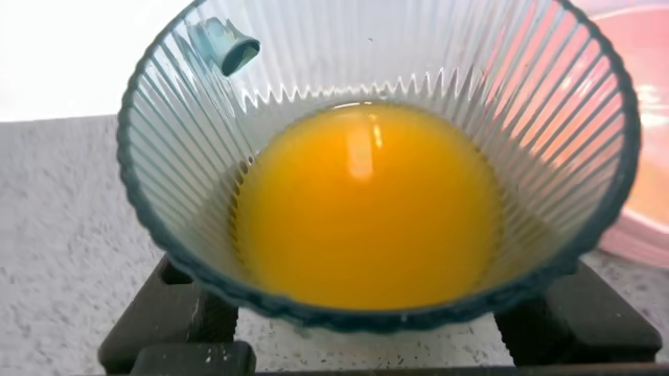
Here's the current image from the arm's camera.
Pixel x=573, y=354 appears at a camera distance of 7 cm.
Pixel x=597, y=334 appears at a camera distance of 6 cm.
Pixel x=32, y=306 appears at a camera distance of 24 cm.
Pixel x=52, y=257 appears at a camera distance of 26 cm.
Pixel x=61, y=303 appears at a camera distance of 24 cm.
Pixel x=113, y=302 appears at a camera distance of 23 cm.
